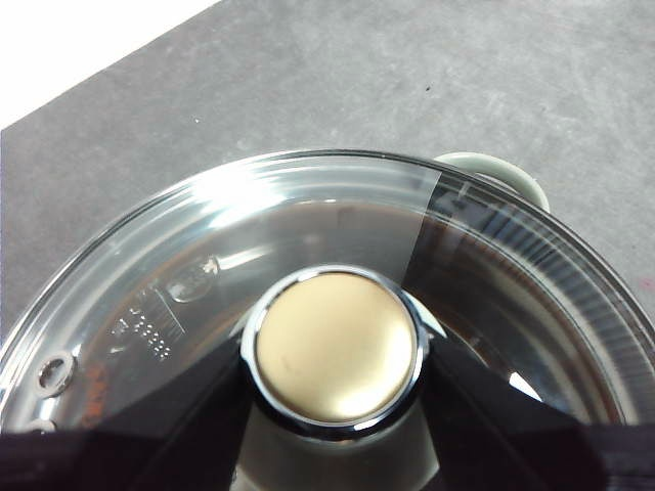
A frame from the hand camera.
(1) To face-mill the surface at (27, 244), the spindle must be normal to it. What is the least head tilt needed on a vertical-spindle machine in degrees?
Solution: Roughly 0 deg
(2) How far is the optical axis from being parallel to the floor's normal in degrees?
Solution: Roughly 34 deg
